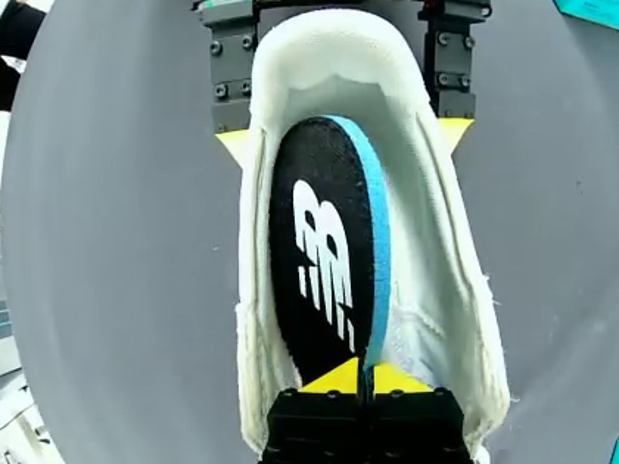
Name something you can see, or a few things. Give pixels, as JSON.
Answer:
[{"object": "insole", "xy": [317, 267]}]

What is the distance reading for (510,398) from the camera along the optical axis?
0.507ft

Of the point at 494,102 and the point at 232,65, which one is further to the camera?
the point at 494,102

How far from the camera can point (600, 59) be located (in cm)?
14.6

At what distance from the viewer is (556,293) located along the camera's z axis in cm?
15.3

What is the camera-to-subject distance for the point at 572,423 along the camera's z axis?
142 mm

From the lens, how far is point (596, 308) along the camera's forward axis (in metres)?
0.14

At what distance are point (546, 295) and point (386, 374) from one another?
141 mm

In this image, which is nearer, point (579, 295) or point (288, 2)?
point (288, 2)

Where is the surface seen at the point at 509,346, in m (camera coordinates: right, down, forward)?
(0.124, 0.074, 0.157)

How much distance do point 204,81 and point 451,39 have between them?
0.16 metres

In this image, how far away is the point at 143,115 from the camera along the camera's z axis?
204 mm

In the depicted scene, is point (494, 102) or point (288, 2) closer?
point (288, 2)

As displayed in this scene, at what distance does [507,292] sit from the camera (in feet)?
0.52

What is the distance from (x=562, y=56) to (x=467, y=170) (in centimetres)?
14.5

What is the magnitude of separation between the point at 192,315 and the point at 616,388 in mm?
342

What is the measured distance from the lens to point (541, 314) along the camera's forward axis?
0.15 metres

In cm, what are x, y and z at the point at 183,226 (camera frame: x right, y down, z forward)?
(-8.4, -0.4, 19.3)
